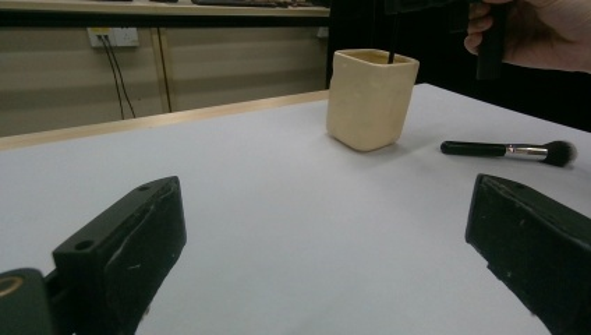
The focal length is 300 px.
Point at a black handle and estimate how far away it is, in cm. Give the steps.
Position in the image: (491, 50)
Endpoints: (482, 41), (504, 42)
Span in pixels = √((504 − 482)² + (42 − 41)²) = 22 px
Real span ≈ 2.3 cm
Depth = focal length × real span / span in pixels = 300 × 2.3 / 22 = 31.4 cm
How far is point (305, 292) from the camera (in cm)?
20.2
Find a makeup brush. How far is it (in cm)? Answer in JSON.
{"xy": [555, 154], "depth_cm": 37.6}
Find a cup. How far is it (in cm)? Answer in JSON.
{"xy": [372, 84], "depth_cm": 33.0}
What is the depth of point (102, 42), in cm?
118.4
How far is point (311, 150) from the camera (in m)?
0.377
